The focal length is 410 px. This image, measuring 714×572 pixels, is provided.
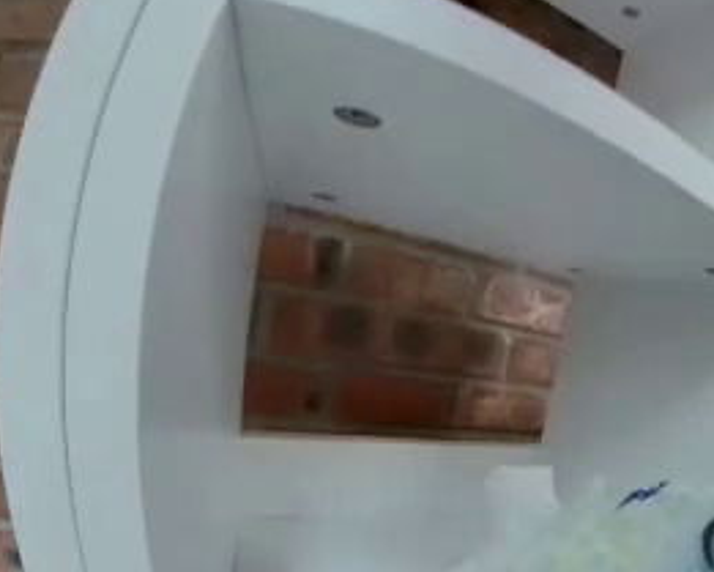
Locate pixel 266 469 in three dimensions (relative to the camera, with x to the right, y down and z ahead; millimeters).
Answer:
(-75, 132, 311)

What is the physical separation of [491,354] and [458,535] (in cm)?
19.6

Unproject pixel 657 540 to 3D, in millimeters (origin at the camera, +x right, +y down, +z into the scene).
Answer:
(94, 83, 93)

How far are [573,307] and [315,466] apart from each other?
0.26m

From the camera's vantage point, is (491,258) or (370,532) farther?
(491,258)

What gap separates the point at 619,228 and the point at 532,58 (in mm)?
103

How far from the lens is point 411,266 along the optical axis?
1.347 feet

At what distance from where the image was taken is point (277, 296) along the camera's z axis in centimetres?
39.7

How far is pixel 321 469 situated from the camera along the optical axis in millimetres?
317

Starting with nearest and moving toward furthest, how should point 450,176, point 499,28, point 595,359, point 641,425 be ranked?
point 499,28 → point 450,176 → point 641,425 → point 595,359

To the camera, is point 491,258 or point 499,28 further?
point 491,258

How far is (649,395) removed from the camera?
0.731 ft

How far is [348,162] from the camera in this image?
18.6cm

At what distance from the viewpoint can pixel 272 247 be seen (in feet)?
1.30

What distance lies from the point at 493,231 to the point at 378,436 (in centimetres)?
25.2

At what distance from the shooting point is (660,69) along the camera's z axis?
289 mm

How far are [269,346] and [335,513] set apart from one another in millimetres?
157

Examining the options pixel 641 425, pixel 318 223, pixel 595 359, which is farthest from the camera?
pixel 318 223

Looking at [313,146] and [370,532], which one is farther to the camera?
[370,532]

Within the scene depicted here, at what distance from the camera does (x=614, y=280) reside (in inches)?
11.14

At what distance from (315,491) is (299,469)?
0.02 m

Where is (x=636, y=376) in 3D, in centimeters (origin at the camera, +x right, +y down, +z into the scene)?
(19.1, 5.7, 24.0)

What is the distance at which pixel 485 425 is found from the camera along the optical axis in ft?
1.38
